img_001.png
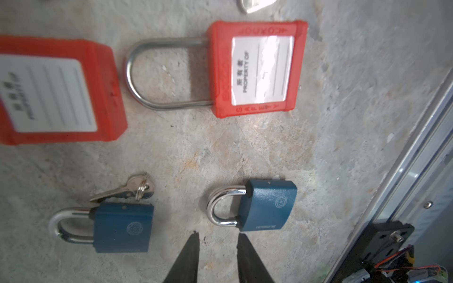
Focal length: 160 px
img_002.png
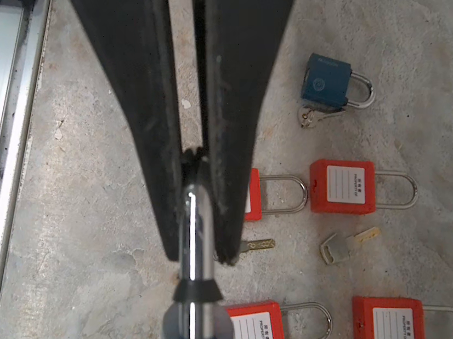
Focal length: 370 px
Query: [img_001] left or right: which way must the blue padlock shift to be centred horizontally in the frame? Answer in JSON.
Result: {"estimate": "right"}
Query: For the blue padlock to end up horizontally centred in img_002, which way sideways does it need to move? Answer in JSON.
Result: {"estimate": "left"}
